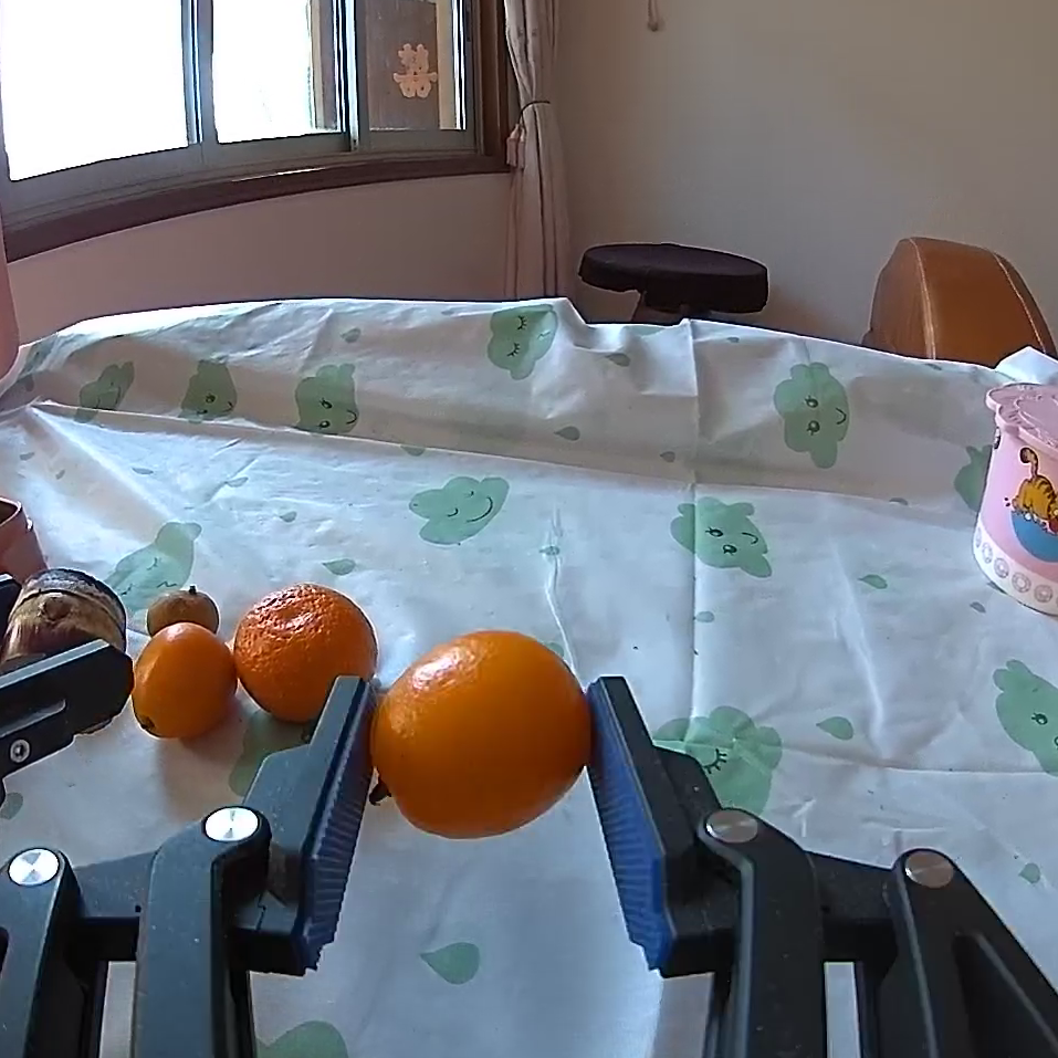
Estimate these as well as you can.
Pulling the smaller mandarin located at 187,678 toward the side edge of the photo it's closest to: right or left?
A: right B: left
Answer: B
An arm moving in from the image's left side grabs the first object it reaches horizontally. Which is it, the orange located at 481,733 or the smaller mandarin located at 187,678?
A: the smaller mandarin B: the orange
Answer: A
